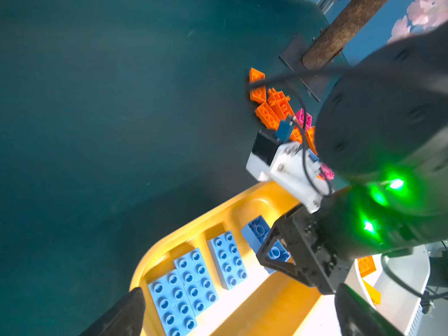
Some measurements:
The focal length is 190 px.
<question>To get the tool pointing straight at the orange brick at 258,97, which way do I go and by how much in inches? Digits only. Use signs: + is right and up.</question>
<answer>+1.7, +2.6</answer>
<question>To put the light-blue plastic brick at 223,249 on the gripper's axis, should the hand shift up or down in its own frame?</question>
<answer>down</answer>
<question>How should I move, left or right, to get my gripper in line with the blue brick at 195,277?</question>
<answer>left</answer>
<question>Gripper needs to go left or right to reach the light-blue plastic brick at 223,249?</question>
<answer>left</answer>
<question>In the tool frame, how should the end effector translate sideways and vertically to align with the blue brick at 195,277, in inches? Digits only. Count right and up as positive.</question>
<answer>-1.9, -4.0</answer>
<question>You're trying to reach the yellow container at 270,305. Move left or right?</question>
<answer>right</answer>
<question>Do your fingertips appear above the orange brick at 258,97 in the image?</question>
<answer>no</answer>
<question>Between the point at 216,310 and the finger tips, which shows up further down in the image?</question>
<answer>the point at 216,310</answer>
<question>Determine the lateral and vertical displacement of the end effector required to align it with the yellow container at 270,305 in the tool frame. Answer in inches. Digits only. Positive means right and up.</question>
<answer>+1.8, -7.0</answer>
